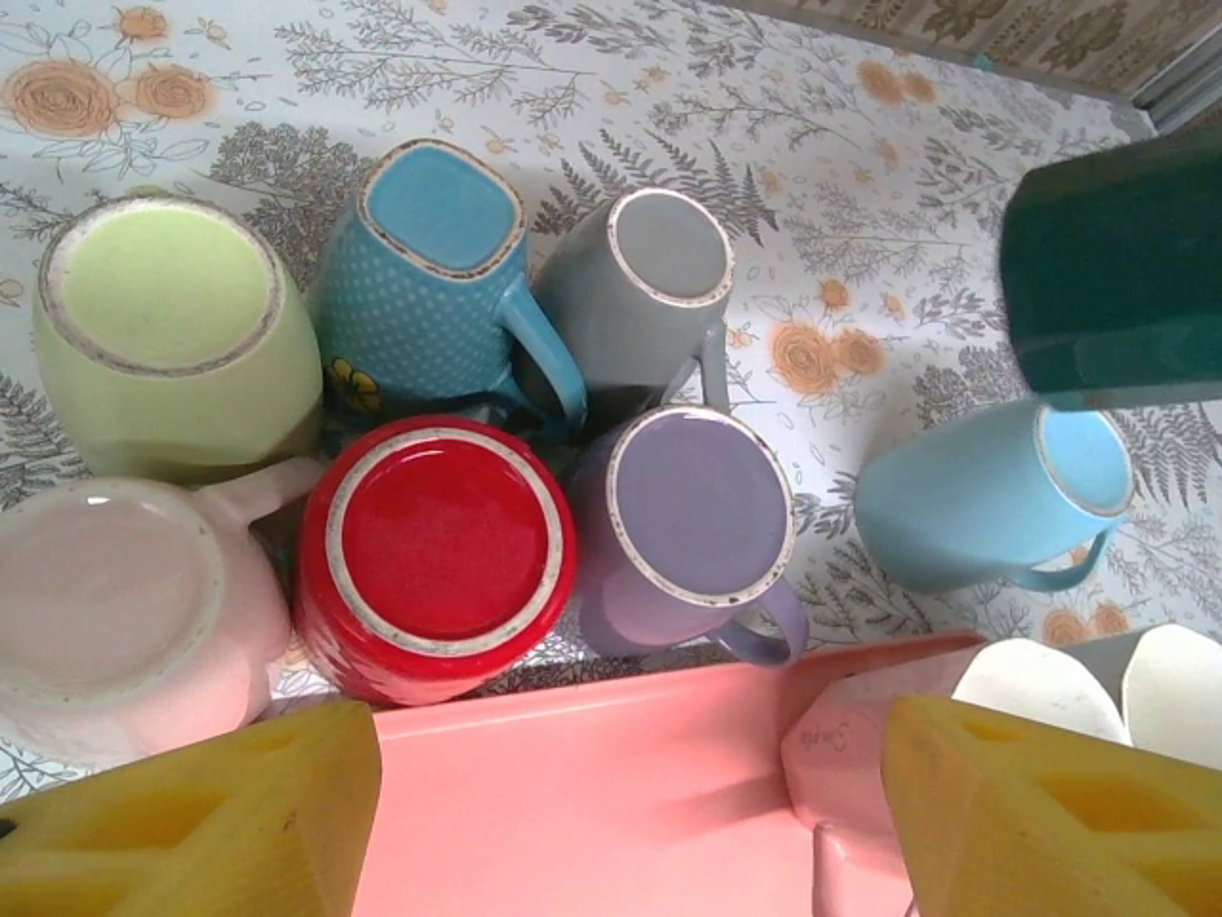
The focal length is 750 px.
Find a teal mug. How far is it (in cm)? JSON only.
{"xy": [995, 491], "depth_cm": 31.6}
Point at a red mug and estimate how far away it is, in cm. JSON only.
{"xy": [440, 539], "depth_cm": 22.0}
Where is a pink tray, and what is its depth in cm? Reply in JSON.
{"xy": [608, 797], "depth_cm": 29.0}
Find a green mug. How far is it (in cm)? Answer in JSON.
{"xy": [176, 344], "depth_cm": 19.3}
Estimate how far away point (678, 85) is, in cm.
45.8
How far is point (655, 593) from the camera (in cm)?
24.2
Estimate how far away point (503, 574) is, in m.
0.223
